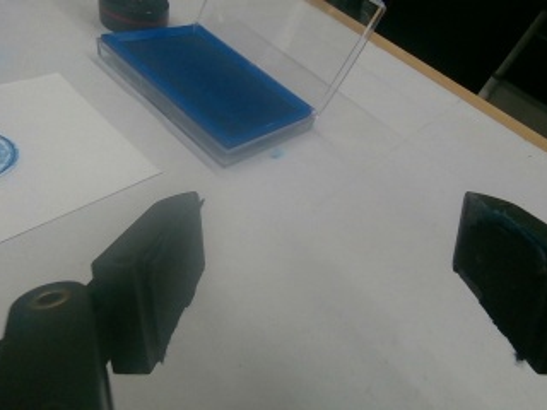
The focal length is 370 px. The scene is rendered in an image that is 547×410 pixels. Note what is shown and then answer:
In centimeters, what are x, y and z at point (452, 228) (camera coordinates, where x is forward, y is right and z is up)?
(24.3, 12.1, -1.6)

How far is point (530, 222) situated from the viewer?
74mm

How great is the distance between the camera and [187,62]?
26.9 centimetres

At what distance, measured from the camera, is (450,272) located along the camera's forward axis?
214 mm

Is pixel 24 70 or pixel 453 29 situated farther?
pixel 453 29

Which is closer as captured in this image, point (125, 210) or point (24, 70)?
point (125, 210)

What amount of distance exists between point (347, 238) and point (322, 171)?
5.6cm

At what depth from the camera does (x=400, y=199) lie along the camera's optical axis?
0.821 ft

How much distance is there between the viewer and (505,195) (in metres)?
0.29

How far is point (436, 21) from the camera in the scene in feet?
5.09

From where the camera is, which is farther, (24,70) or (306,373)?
(24,70)

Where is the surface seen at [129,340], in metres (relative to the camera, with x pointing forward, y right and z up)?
(0.070, -0.026, -0.025)

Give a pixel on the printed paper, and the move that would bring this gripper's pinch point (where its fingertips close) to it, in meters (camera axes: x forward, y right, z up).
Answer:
(24, 188), offset (0.071, -0.134, 0.014)

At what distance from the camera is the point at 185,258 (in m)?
0.09

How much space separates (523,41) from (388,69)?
129.7 cm

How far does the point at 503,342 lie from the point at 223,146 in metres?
0.19

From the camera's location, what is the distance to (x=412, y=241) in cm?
22.4

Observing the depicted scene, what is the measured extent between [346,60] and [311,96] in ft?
0.12
